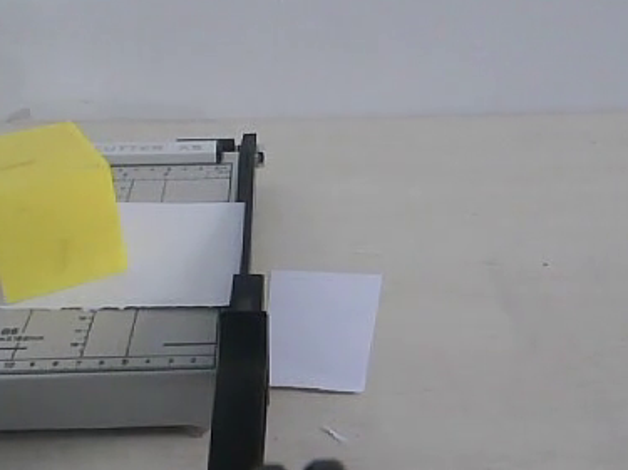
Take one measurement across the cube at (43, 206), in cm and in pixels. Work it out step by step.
True size ≈ 8.2 cm
Edge pixels: (24, 131), (65, 288)
Size in pixels = √((65 − 24)² + (288 − 131)²) = 162 px
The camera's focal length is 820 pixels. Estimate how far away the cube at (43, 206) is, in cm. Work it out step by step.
Distance from the camera = focal length × true size ÷ size in pixels = 820 × 8.2 ÷ 162 = 41.5 cm
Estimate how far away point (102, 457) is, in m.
0.366
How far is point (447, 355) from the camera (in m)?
0.426
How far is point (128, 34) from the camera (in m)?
0.645
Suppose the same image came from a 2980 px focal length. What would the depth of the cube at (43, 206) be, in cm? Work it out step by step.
Distance from the camera = focal length × true size ÷ size in pixels = 2980 × 8.2 ÷ 162 = 150.8 cm
